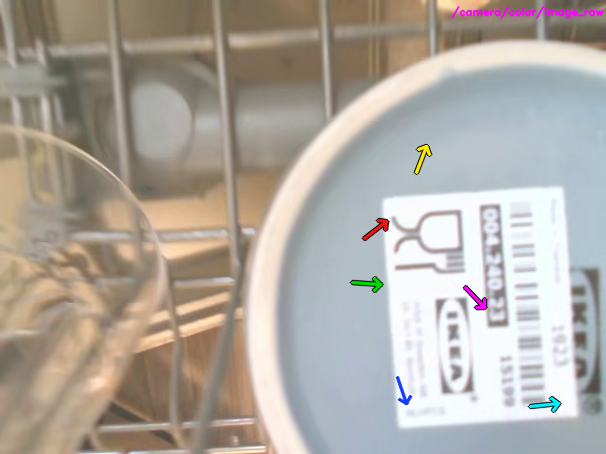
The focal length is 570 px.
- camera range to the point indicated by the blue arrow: 4 inches
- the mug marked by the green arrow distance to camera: 4 inches
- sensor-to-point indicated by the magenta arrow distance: 4 inches
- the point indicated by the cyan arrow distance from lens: 4 inches
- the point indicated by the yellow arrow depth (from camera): 4 inches
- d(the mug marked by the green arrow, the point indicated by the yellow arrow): 1 inch
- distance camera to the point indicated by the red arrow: 4 inches
